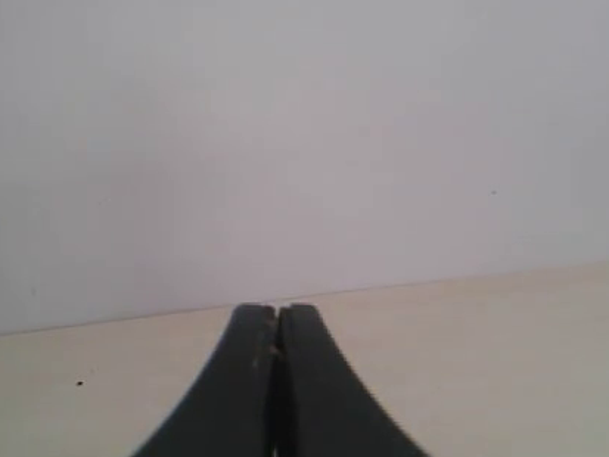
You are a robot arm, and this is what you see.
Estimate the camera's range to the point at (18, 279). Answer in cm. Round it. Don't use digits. seventy-four centimetres
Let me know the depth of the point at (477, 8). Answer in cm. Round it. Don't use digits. sixty-one centimetres
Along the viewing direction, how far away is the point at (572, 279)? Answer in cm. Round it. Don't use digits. sixty-seven centimetres
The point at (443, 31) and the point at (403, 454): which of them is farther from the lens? the point at (443, 31)
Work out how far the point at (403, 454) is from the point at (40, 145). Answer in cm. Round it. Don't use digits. sixty-six centimetres
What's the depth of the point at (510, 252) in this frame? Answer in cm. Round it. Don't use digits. seventy centimetres
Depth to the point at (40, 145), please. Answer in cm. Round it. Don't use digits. sixty-seven centimetres
